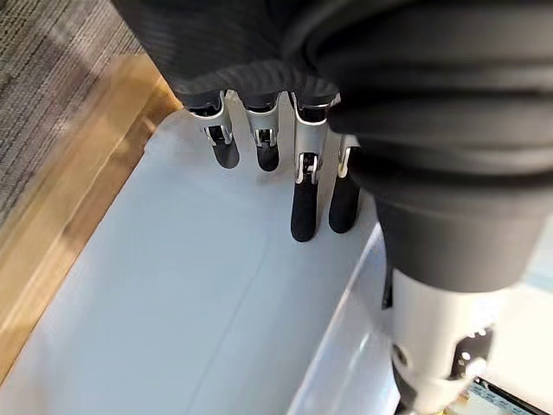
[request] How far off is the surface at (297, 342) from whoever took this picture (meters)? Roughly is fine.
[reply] 0.12 meters
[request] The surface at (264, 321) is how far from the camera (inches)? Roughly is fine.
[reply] 5 inches
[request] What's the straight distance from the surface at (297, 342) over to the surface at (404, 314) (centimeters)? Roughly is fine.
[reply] 6 centimeters
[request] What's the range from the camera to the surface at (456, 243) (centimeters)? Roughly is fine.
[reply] 5 centimeters
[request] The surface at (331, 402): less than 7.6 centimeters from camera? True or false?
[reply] false
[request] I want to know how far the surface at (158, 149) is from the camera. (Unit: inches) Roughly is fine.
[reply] 11 inches
